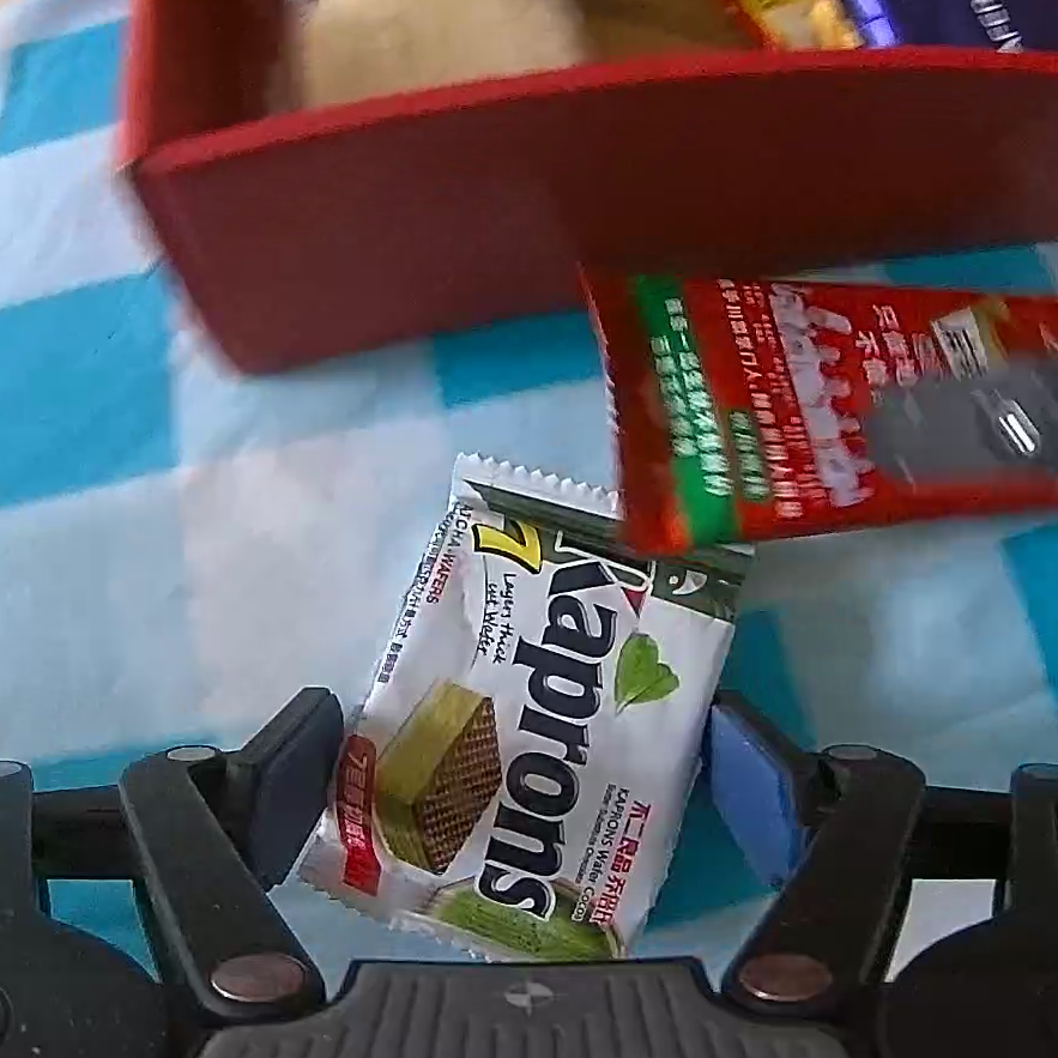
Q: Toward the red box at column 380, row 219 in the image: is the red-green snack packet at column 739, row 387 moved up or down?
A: up
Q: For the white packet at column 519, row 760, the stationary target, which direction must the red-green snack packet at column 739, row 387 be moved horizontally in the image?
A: left
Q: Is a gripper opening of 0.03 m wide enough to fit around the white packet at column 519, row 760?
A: no
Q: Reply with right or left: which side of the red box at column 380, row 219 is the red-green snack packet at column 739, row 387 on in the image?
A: right
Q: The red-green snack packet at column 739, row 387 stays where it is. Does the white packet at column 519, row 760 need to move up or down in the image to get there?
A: up
